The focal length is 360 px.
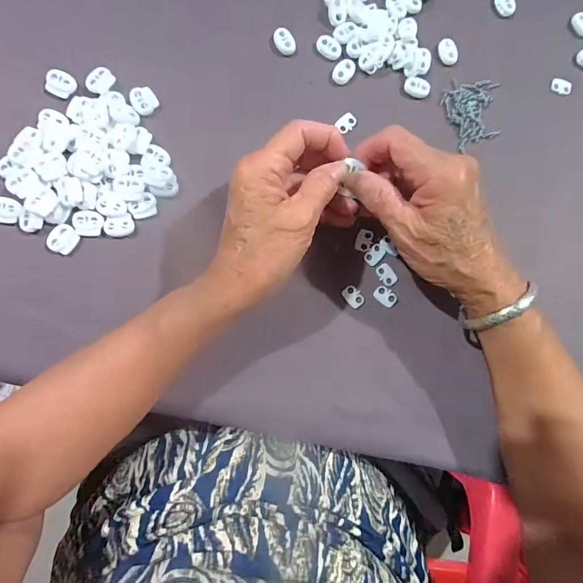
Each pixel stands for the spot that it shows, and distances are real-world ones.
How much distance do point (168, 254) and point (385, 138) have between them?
0.181 m

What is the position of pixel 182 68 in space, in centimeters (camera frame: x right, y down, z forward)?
(-17.5, -35.7, 58.2)

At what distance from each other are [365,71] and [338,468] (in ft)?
1.110

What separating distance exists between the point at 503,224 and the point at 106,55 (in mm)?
618

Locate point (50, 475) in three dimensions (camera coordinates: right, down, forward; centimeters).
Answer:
(-15.2, 11.6, 22.9)

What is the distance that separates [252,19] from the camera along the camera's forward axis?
2.002 ft

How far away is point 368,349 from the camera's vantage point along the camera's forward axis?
300 mm

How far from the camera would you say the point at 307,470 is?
0.287 meters

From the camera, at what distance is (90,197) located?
0.902 feet

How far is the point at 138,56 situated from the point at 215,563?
61.8 cm

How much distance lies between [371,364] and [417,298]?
0.067m

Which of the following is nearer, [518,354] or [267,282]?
[267,282]

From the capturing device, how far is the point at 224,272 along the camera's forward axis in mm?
219

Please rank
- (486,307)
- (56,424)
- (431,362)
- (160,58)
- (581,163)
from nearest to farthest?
(56,424) → (486,307) → (431,362) → (581,163) → (160,58)

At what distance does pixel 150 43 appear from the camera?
537mm

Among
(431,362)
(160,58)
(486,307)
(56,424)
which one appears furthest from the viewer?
(160,58)

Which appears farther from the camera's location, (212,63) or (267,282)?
(212,63)

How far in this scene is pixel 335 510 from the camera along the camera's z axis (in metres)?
0.270

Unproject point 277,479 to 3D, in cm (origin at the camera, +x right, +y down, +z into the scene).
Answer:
(-1.1, 14.4, 27.9)

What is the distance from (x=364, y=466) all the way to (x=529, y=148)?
1.632 ft

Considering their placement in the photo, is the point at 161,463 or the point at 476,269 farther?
the point at 161,463

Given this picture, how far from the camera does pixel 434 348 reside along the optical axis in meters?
0.298

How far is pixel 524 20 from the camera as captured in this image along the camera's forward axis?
0.519 m
